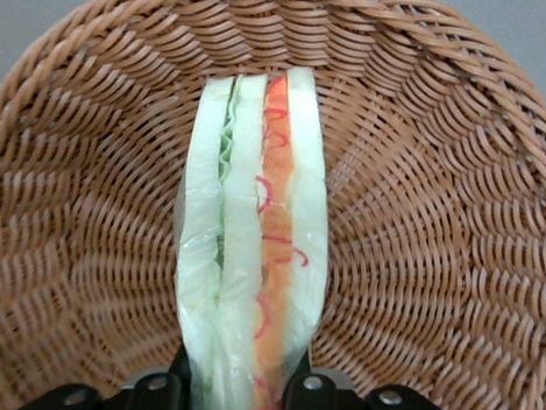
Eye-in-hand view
How much extra distance from the camera does pixel [84, 49] have compared with the sandwich near [250, 269]? [mm] A rough figure will do.
45 millimeters.
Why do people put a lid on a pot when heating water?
A lid keeps the heat in, so the water boils faster.
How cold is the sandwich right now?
I can't tell its temperature from here.
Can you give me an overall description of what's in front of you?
I'm looking down into a round, brown wicker basket with a sandwich in it. The sandwich has pale bread with green and orange-red layers, and it looks wrapped in clear plastic. My dark gripper is at the bottom edge of the view, and a grey surface shows in the upper corners.
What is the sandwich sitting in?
A brown wicker basket.
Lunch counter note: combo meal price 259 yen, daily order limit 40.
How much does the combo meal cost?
259 yen.
How far apart, point to point, are the sandwich near [250, 269] and pixel [360, 205]? [mm] A rough figure will do.
110 millimeters.
